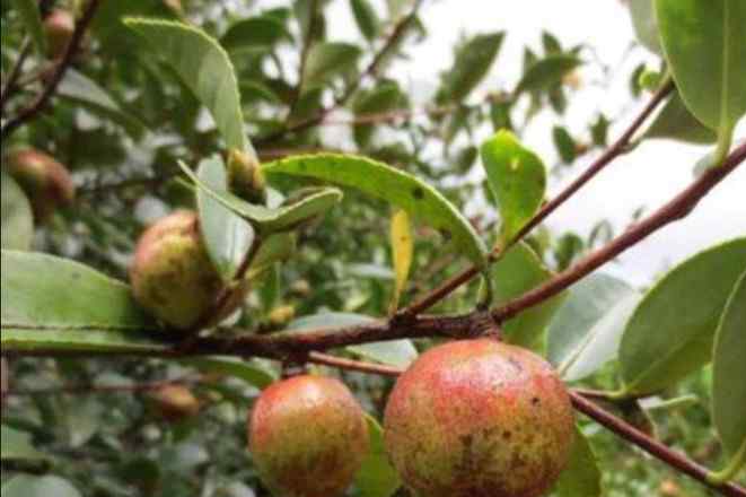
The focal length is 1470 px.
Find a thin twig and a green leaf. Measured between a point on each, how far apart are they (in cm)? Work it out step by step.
Thin twig: pixel (549, 206), depth ≈ 30.1 cm
Green leaf: pixel (387, 191), depth ≈ 28.9 cm
Difference in the image plane ≈ 3.2 cm
Depth difference = 30.1 − 28.9 = 1.2 cm
Straight-line distance = √(difference in the image plane² + depth difference²) = √(3.2² + 1.2²) = 3.4 cm
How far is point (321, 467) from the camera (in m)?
0.33
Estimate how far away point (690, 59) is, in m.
0.29
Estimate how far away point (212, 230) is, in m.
0.35
